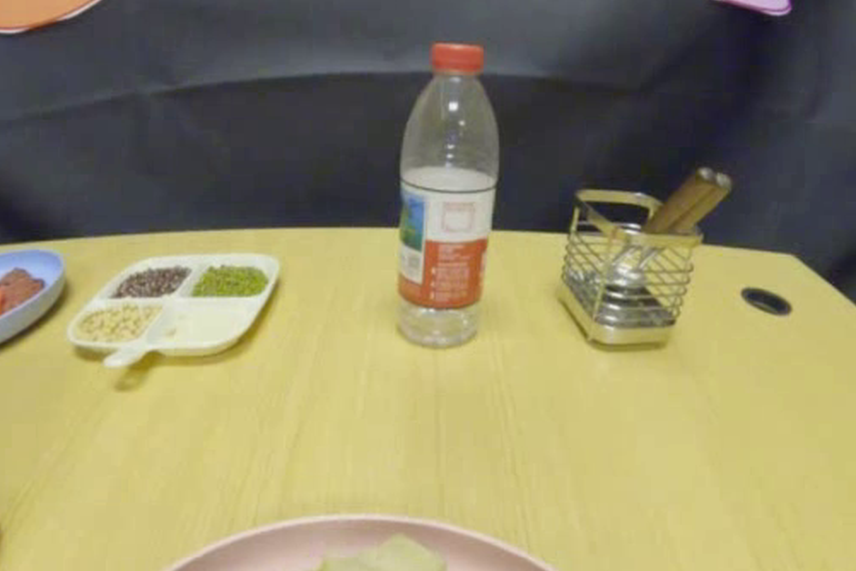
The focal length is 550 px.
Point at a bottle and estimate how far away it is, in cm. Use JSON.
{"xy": [451, 135], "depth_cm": 31.3}
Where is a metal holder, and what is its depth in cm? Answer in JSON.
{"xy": [626, 269], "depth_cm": 38.0}
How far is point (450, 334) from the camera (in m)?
0.406
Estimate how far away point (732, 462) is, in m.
0.301
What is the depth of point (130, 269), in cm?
48.3
